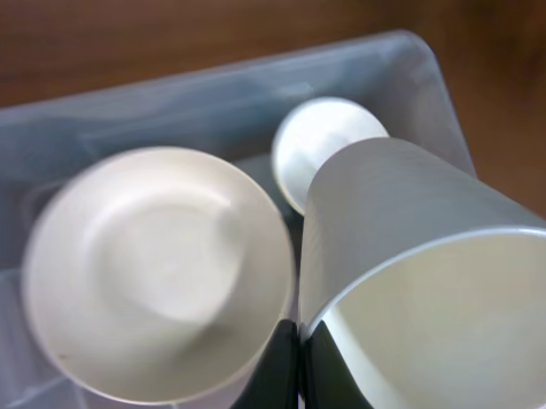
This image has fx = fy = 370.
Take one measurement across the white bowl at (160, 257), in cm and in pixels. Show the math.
True size ≈ 20.2 cm
Edges: (85, 386), (230, 164)
Size in the image = sqrt((230 - 85)^2 + (386 - 164)^2) = 265 px
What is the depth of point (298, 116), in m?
0.343
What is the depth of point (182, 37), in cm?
40.0
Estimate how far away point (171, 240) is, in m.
0.345
